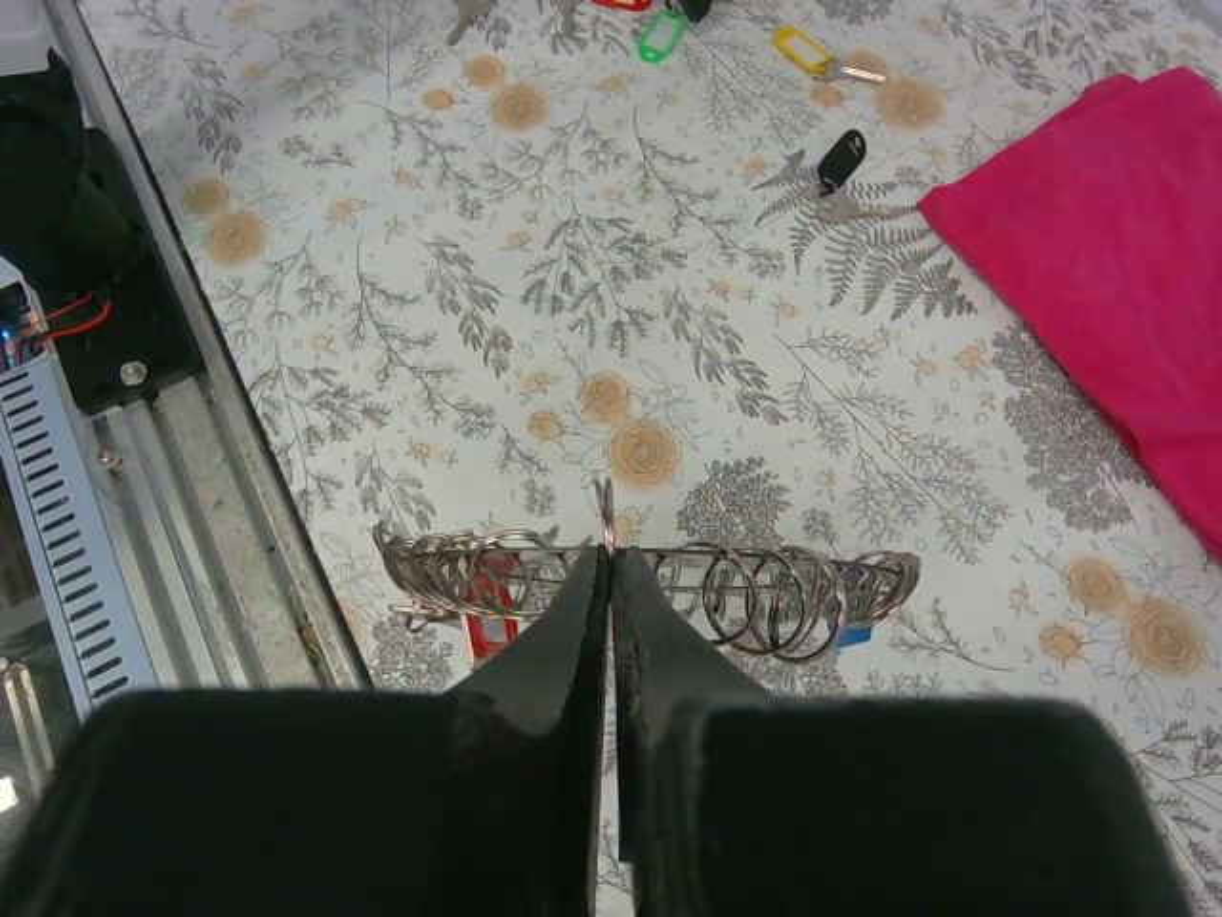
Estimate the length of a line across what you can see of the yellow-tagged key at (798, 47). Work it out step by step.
Actual size: about 4.7 cm
Edge pixels: (775, 32), (829, 68)
Size in the image = sqrt((829 - 775)^2 + (68 - 32)^2) = 65 px
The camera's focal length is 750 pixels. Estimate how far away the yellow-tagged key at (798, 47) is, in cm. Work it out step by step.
Distance = focal length * actual size / size in the image = 750 * 4.7 / 65 = 54.2 cm
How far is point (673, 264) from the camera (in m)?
0.459
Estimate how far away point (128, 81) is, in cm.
50.8
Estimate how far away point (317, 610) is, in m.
0.388
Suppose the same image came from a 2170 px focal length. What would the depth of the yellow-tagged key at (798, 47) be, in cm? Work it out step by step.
Distance = focal length * actual size / size in the image = 2170 * 4.7 / 65 = 156.9 cm
